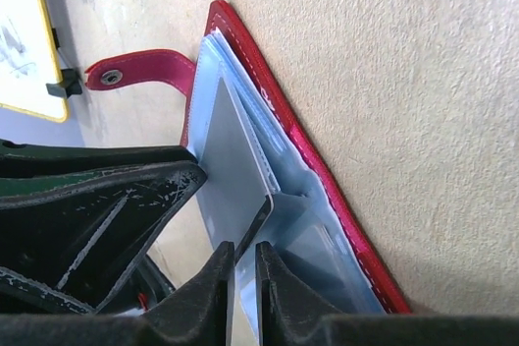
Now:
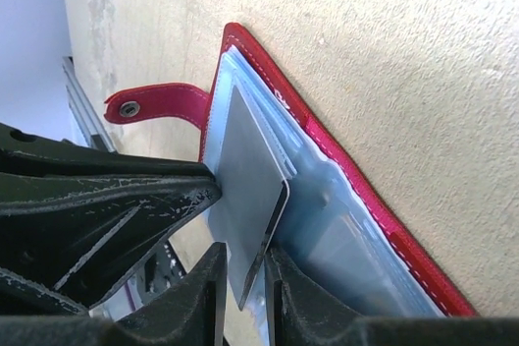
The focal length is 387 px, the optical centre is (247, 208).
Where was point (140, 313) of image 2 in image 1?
on the gripper
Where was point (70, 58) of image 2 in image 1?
hidden
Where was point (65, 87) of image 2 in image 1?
hidden
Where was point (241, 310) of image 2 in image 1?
hidden
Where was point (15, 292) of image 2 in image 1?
moved
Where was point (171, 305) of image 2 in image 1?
on the gripper
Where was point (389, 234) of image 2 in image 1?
moved
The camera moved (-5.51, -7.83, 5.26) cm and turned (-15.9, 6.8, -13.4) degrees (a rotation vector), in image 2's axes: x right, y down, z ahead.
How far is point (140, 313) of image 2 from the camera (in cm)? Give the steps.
Same point in image 1: it moves with the camera, so can't triangulate
Depth by eye ≈ 8.2 cm
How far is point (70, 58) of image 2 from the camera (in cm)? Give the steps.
Same point in image 1: hidden, so can't triangulate
Depth by eye ≈ 56.4 cm
